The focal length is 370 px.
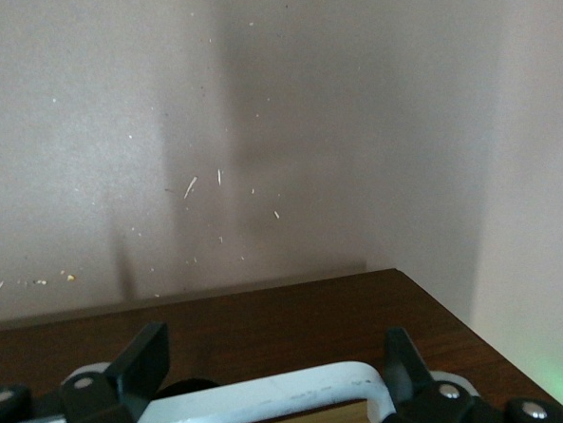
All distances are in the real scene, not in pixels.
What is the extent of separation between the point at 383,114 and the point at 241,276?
157 millimetres

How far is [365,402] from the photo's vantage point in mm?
156

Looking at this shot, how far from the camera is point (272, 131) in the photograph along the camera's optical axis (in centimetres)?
25.2

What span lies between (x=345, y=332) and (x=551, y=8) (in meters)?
0.272

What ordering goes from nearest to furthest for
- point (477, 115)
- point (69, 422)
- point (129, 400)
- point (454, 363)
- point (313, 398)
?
point (69, 422) < point (129, 400) < point (313, 398) < point (454, 363) < point (477, 115)

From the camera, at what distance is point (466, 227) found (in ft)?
1.003

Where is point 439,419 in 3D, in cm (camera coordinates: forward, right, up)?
(9.1, 3.9, -5.2)

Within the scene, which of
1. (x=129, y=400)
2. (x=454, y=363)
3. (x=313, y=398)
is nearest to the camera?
(x=129, y=400)

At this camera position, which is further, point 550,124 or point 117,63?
point 550,124

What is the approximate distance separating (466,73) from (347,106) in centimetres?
9.4

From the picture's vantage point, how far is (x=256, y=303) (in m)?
0.258

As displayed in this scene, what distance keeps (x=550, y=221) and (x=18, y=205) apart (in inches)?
16.30

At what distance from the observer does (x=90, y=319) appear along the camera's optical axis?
250mm

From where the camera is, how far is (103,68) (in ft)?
0.726

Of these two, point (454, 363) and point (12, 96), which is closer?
point (454, 363)

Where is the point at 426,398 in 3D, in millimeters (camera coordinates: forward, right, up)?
(101, 41, -52)

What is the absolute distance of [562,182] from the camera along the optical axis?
12.30 inches

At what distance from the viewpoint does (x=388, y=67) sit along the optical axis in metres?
0.256

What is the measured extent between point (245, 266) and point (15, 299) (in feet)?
0.523

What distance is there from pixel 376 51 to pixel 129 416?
0.249 m

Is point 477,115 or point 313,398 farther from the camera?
point 477,115

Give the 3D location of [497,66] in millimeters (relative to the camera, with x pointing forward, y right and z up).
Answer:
(272, 159, 107)

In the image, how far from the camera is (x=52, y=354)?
0.217 meters
